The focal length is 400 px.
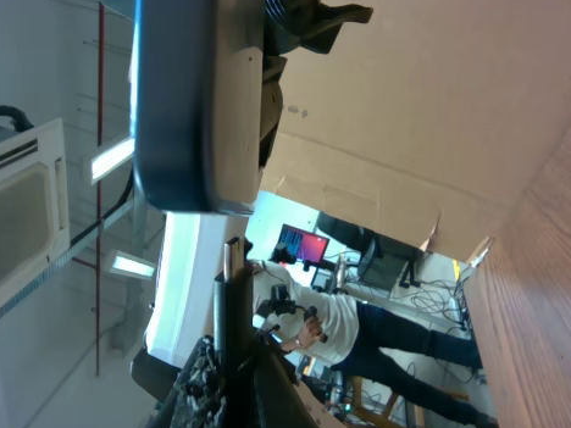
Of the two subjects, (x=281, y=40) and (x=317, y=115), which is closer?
(x=281, y=40)

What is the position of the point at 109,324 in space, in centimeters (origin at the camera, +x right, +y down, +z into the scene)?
(-208.0, 131.0, 447.1)

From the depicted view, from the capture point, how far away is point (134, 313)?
4663 mm

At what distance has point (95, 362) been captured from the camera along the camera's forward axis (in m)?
4.493

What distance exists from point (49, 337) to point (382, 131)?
3.818 m

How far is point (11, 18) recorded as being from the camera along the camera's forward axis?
2.059 meters

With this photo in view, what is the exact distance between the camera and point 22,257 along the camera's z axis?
2307 millimetres

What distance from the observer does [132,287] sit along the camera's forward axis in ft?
14.571

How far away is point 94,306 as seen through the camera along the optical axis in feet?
13.399

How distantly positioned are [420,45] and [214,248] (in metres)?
0.620

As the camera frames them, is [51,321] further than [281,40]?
Yes

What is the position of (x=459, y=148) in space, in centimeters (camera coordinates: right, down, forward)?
(33.1, -12.7, 79.7)

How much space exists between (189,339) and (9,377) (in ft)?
12.468

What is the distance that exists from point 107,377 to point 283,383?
17.102ft

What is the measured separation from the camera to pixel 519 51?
2.339 ft

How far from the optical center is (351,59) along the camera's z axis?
73.9cm

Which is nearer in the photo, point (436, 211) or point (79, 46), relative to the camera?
point (436, 211)

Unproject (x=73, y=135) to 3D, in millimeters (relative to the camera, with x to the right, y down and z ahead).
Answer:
(-1617, -597, 2865)

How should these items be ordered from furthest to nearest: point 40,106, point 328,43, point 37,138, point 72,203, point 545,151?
point 72,203
point 40,106
point 37,138
point 545,151
point 328,43

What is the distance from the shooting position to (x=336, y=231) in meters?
3.520

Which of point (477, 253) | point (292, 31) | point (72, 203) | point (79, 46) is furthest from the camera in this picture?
point (72, 203)

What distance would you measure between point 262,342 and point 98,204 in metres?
3.680

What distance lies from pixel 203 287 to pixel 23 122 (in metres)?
2.489
